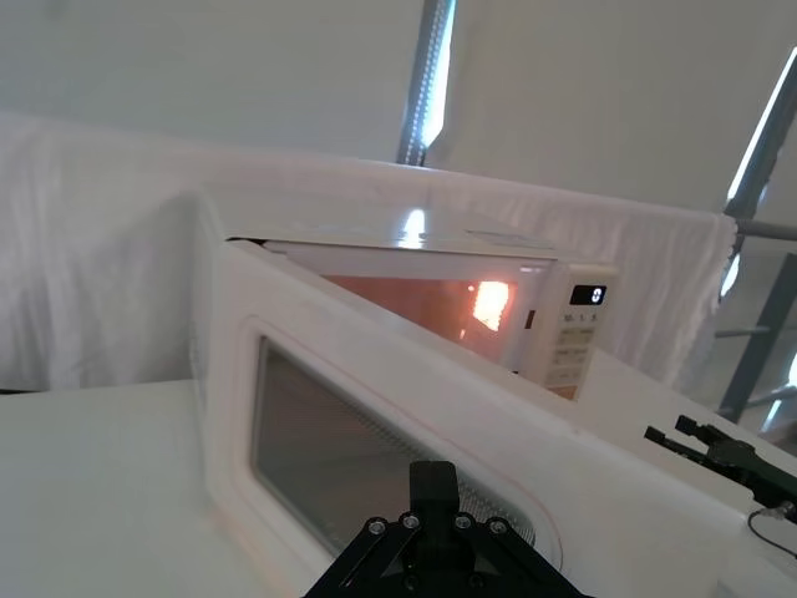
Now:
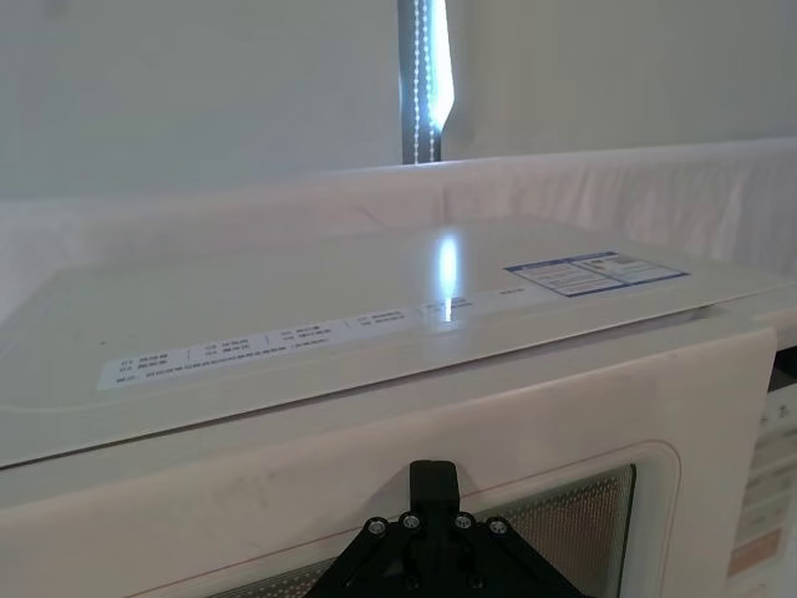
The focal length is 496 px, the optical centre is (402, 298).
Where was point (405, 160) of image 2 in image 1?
[398, 161]
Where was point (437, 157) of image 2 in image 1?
[421, 164]
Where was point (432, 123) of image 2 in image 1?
[422, 140]
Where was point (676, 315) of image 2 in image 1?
[538, 258]
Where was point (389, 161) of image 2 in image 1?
[388, 160]
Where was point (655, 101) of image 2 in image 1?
[580, 159]
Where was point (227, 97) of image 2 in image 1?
[287, 90]
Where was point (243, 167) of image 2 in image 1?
[286, 141]
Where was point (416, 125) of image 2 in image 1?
[411, 139]
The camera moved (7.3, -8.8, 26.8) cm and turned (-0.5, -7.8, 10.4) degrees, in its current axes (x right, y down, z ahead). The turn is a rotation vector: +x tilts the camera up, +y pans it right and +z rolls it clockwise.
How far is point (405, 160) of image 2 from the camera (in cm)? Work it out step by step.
Match in image 1: (398, 161)
Lens distortion: small
With the camera's turn undone = (398, 161) rotated by (0.5, 7.8, -10.4) degrees = (440, 153)
Parallax in x = 440 − 405 = 35 px
Pixels from centre = 440 − 402 = 38 px
Depth = (focal length × move right − pixels from centre × move ahead) / parallax = (496 × 7.3 − 38 × 26.8) / 35 = (3620.8 − 1018.4) / 35 = 2602.4 / 35 = 74.4 cm
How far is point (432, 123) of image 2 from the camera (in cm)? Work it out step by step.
Match in image 1: (422, 140)
Lens distortion: small
With the camera's turn undone = (422, 140) rotated by (0.5, 7.8, -10.4) degrees = (460, 126)
Parallax in x = 460 − 432 = 28 px
Pixels from centre = 460 − 402 = 58 px
Depth = (focal length × move right − pixels from centre × move ahead) / parallax = (496 × 7.3 − 58 × 26.8) / 28 = (3620.8 − 1554.4) / 28 = 2066.4 / 28 = 73.8 cm
